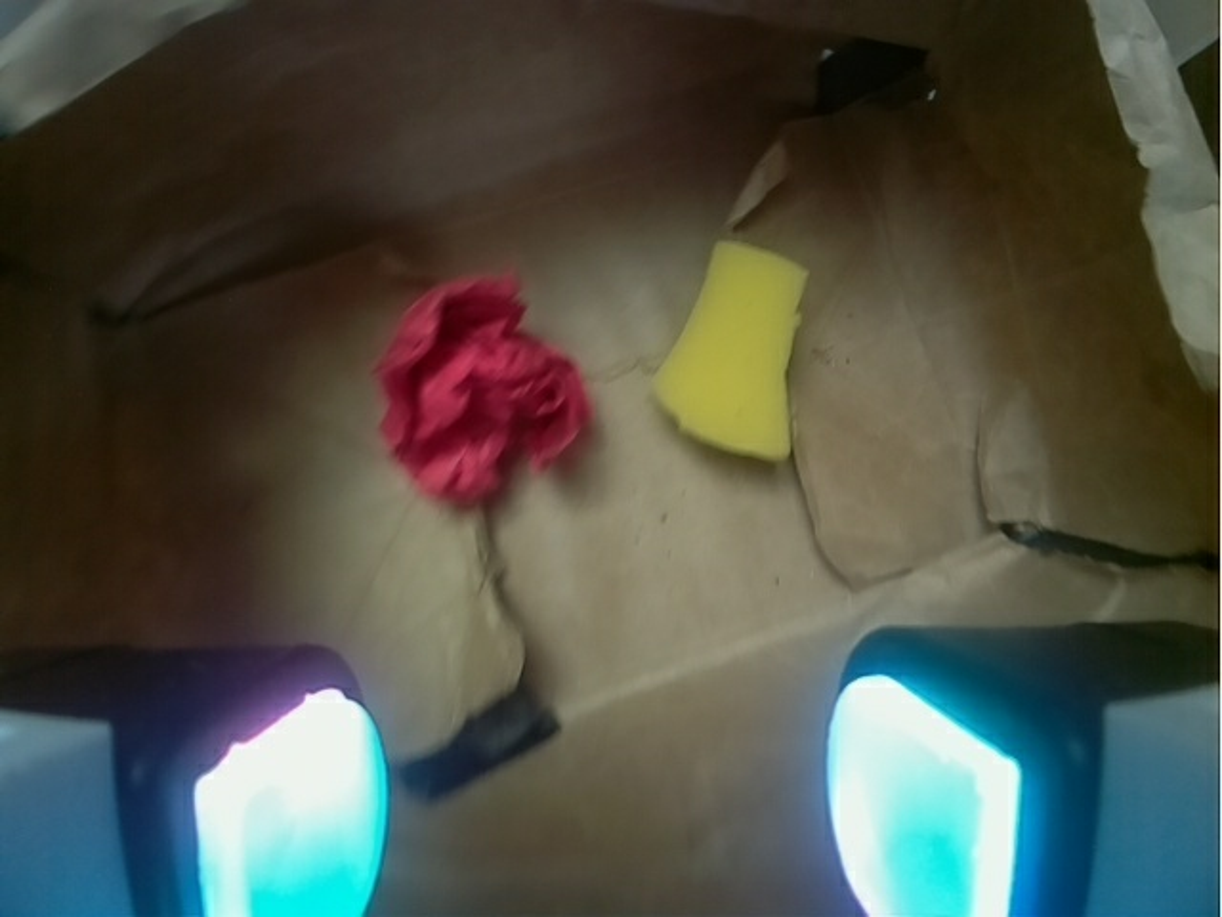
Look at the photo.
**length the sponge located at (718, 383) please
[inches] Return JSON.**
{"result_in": 2}

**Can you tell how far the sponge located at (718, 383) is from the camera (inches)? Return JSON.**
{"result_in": 7}

